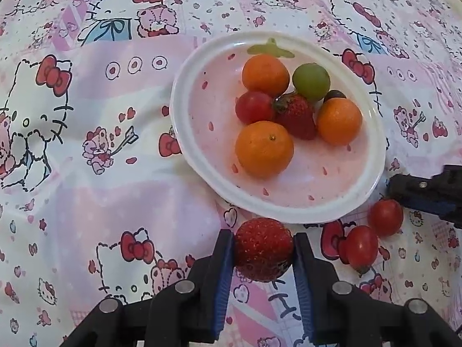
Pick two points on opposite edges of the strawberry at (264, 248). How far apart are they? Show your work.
Physical size ≈ 3.2 cm
Edge pixels: (264, 217), (264, 282)
Size in the image = 282 - 217 = 65 px
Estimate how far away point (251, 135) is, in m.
0.183
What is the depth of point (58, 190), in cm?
13.6
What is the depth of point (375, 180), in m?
0.207
